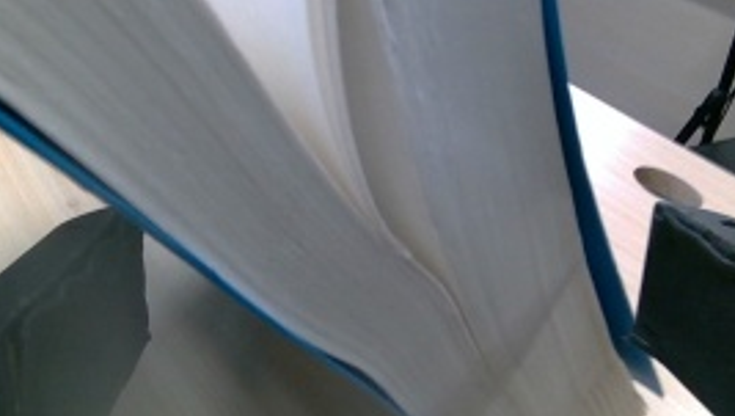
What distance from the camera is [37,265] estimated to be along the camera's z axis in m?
0.072

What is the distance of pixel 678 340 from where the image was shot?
3.46 inches

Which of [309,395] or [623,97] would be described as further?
[623,97]

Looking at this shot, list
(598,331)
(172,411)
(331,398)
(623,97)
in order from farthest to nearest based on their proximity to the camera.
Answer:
(623,97), (331,398), (172,411), (598,331)

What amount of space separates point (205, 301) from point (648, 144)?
391 millimetres

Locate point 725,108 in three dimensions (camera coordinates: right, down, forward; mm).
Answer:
(697, -194, 1195)

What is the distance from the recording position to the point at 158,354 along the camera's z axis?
220 mm

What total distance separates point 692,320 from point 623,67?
1.663 meters

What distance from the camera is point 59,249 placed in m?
0.076

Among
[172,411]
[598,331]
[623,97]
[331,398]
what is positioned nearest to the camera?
[598,331]

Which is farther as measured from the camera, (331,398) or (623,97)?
(623,97)

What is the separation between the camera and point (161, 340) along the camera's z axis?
0.224 metres

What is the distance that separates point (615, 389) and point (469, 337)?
49mm

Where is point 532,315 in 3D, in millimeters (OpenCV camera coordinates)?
(33, 21, 121)

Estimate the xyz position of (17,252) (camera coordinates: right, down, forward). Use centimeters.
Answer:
(-14.5, 1.8, 23.9)

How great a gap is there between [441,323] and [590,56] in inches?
65.83

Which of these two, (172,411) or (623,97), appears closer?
(172,411)

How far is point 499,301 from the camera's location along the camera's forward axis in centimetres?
12.3

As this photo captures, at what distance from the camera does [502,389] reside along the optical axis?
0.138m

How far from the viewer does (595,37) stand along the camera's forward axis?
5.254 ft

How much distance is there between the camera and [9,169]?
27.7 centimetres
